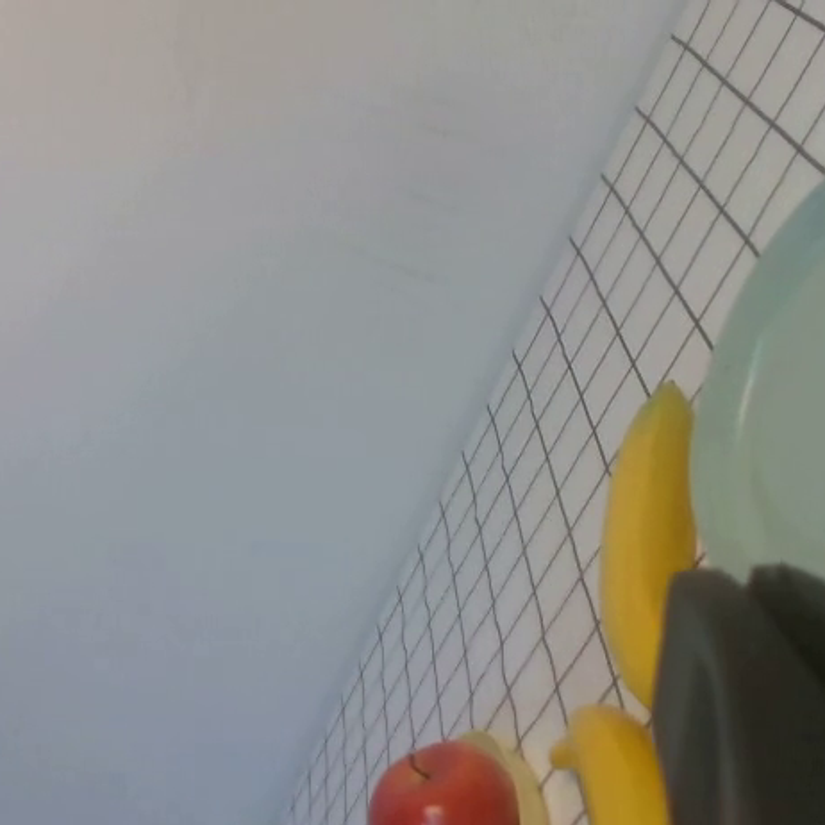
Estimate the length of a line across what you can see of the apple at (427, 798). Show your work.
True size ≈ 7.4 cm
Edge pixels: (372, 798), (516, 798)
Size in pixels = 516 - 372 = 144 px
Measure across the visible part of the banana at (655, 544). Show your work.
True size ≈ 3.9 cm
Edge pixels: (605, 538), (695, 549)
Size in pixels = sqrt((695 - 605)^2 + (549 - 538)^2) = 91 px
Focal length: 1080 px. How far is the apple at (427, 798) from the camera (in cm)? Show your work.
Distance = focal length * true size / size in pixels = 1080 * 7.4 / 144 = 55.5 cm
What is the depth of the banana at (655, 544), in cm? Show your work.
Distance = focal length * true size / size in pixels = 1080 * 3.9 / 91 = 46.3 cm
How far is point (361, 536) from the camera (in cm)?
91.1
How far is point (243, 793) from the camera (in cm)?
105.9
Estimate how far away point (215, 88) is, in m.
0.699
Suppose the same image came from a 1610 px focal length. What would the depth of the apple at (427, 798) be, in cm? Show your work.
Distance = focal length * true size / size in pixels = 1610 * 7.4 / 144 = 82.7 cm
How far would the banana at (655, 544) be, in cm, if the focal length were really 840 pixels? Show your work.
Distance = focal length * true size / size in pixels = 840 * 3.9 / 91 = 36.0 cm
